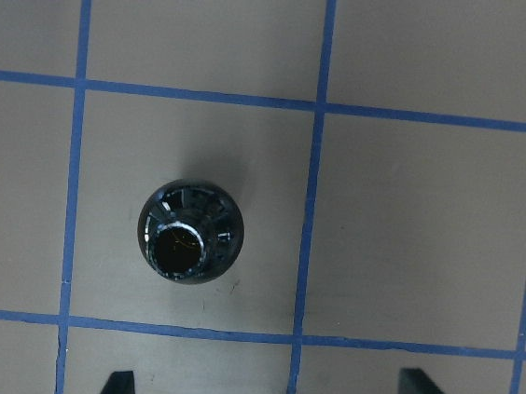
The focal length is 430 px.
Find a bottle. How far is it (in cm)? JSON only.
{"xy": [191, 225], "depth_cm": 21.5}
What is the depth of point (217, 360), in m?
0.45
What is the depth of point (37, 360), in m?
0.45
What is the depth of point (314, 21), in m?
0.43
